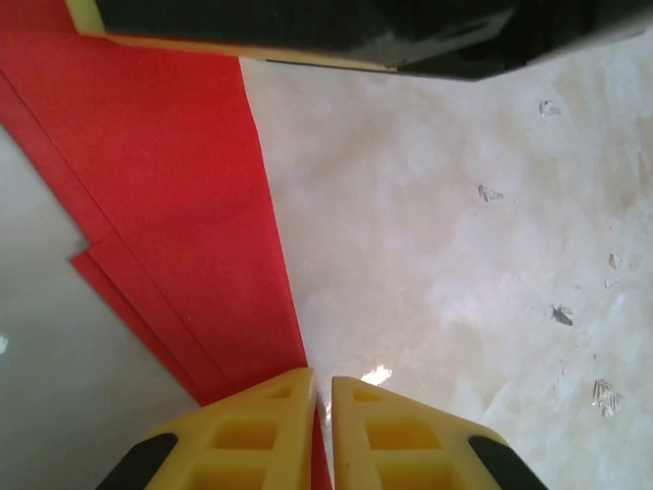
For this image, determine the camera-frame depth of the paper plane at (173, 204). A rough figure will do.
9 centimeters

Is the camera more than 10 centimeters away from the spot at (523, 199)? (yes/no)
yes

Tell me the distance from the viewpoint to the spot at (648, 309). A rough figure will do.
18 centimeters

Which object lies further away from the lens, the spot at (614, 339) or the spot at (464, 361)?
the spot at (614, 339)

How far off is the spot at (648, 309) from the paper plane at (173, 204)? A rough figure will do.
21 centimeters

